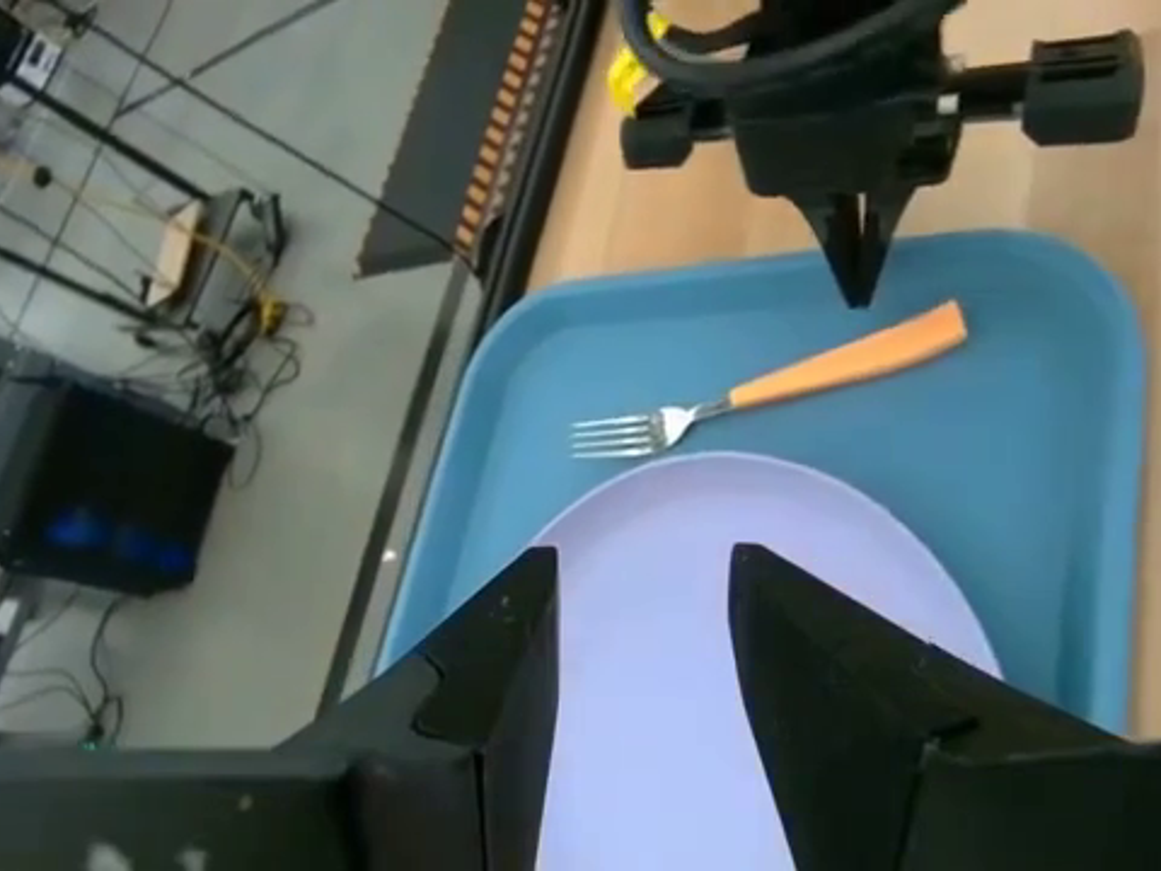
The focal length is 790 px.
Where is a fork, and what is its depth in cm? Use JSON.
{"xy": [915, 339], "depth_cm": 35.1}
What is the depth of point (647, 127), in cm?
32.0
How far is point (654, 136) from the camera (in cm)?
31.7
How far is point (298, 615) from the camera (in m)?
2.097
